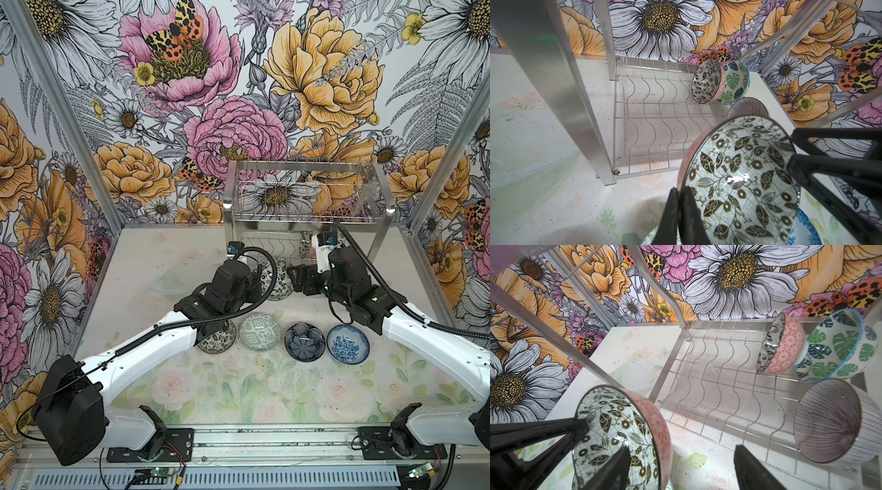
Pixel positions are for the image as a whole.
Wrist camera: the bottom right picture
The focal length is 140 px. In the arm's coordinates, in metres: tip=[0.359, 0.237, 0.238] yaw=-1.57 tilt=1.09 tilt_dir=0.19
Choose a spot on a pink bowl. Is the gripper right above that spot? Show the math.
Pink bowl: pixel (784, 346)
Where the gripper would land: (719, 466)
Error right in the image ~ 0.143 m
Error up in the image ~ 0.151 m
Image right, in the arm's axes = (cos(yaw), sin(yaw)) = (cos(-1.57), sin(-1.57)) = (0.001, -1.000)
Image up, in the arm's axes = (-sin(yaw), cos(yaw)) = (1.000, 0.001)
Move = error right * image right + error up * image up = 0.143 * (0.001, -1.000) + 0.151 * (1.000, 0.001) = (0.151, -0.143) m
New position = tip + move = (0.359, 0.237) + (0.151, -0.143) = (0.510, 0.094) m
Distance to move = sqrt(0.151**2 + (-0.143)**2) = 0.208 m
Lined up (within 0.02 m)? 0.208 >= 0.02, so no
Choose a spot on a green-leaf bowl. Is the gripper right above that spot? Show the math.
Green-leaf bowl: pixel (839, 344)
Where the gripper would land: (719, 466)
Error right in the image ~ 0.254 m
Error up in the image ~ 0.174 m
Image right, in the arm's axes = (cos(yaw), sin(yaw)) = (cos(-1.57), sin(-1.57)) = (0.001, -1.000)
Image up, in the arm's axes = (-sin(yaw), cos(yaw)) = (1.000, 0.001)
Move = error right * image right + error up * image up = 0.254 * (0.001, -1.000) + 0.174 * (1.000, 0.001) = (0.174, -0.254) m
New position = tip + move = (0.359, 0.237) + (0.174, -0.254) = (0.533, -0.017) m
Distance to move = sqrt(0.174**2 + (-0.254)**2) = 0.308 m
Lined up (within 0.02 m)? 0.308 >= 0.02, so no
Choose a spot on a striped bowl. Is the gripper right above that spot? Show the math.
Striped bowl: pixel (829, 421)
Where the gripper would land: (719, 466)
Error right in the image ~ 0.184 m
Error up in the image ~ 0.052 m
Image right, in the arm's axes = (cos(yaw), sin(yaw)) = (cos(-1.57), sin(-1.57)) = (0.001, -1.000)
Image up, in the arm's axes = (-sin(yaw), cos(yaw)) = (1.000, 0.001)
Move = error right * image right + error up * image up = 0.184 * (0.001, -1.000) + 0.052 * (1.000, 0.001) = (0.052, -0.184) m
New position = tip + move = (0.359, 0.237) + (0.052, -0.184) = (0.411, 0.053) m
Distance to move = sqrt(0.052**2 + (-0.184)**2) = 0.191 m
Lined up (within 0.02 m)? 0.191 >= 0.02, so no
